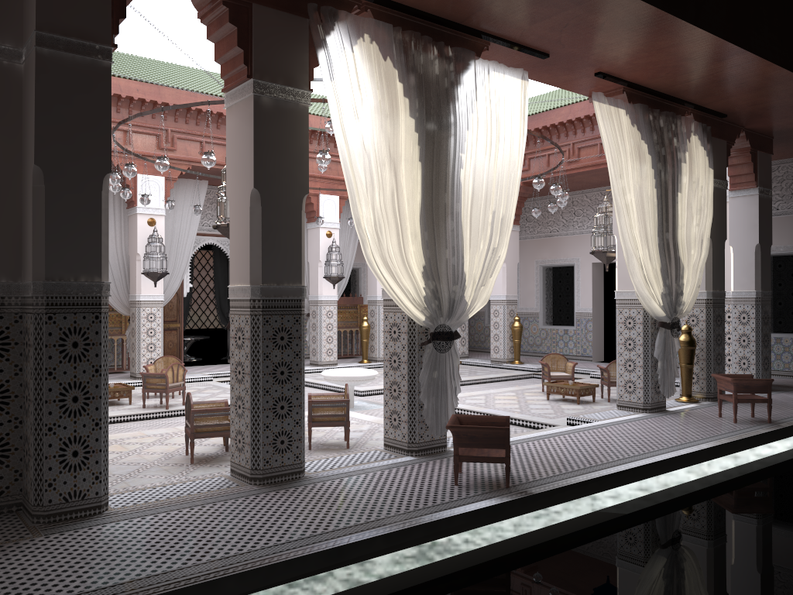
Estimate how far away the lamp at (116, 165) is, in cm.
419.7
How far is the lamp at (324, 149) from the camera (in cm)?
571.3
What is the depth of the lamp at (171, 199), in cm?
540.6
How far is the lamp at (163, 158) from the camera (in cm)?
376.9
